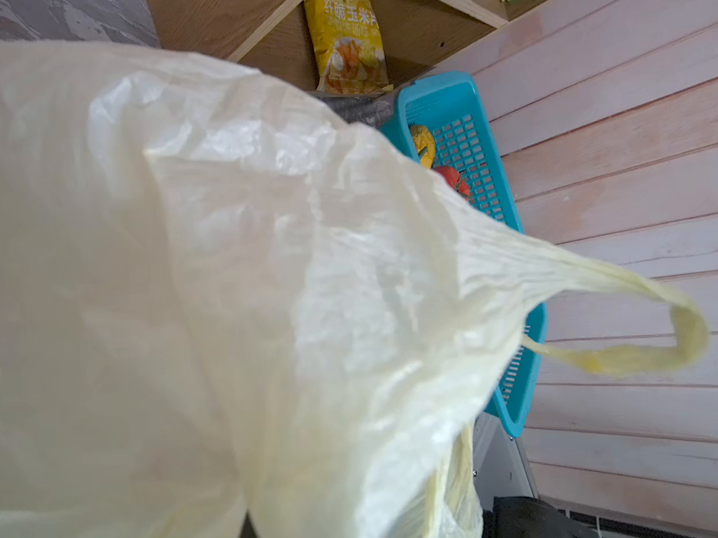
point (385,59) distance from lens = 19.9 inches
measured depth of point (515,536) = 15.1 inches
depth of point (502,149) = 24.3 inches
